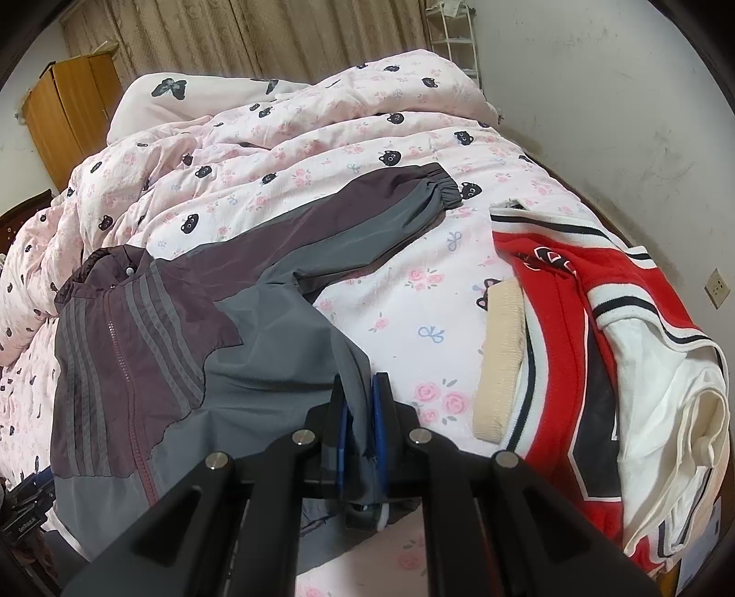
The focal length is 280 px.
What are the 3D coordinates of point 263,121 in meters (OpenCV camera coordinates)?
(-0.168, -0.321, 0.391)

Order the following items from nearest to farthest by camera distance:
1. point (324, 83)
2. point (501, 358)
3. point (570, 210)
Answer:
point (501, 358) → point (570, 210) → point (324, 83)

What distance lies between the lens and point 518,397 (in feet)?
0.402

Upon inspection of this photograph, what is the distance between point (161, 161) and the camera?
0.377 m

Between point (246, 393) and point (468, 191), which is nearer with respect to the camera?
point (246, 393)

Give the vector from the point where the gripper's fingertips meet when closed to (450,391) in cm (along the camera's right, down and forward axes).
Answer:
(5.1, 1.2, 2.2)

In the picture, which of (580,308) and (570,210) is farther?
(570,210)

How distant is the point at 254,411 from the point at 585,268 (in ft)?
0.666

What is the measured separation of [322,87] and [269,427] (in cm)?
54.5

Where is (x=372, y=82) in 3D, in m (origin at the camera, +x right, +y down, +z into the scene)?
(0.020, -0.388, 0.374)

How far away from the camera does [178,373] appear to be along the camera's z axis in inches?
6.44

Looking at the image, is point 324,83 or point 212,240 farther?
point 324,83

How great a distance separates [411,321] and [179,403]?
0.171 m

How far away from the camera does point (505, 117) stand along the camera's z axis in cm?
123.1

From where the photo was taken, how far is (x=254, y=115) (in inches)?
15.89

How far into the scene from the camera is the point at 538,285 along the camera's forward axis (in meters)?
0.146

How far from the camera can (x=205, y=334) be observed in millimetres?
175

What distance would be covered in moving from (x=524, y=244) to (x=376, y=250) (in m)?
0.113

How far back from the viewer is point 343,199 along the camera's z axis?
0.763ft

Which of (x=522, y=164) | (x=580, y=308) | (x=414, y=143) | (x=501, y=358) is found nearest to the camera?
(x=580, y=308)

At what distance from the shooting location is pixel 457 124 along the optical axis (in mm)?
394

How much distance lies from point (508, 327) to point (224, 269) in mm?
221

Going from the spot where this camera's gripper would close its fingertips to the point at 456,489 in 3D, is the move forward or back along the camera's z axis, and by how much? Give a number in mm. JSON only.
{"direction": "back", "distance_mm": 75}

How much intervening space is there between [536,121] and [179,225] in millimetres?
1552

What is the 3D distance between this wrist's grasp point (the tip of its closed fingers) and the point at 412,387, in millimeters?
45

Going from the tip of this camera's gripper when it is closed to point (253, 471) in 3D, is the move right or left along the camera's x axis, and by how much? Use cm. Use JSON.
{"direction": "left", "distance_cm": 3.0}

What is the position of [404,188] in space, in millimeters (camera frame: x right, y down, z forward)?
(42, -112, 248)
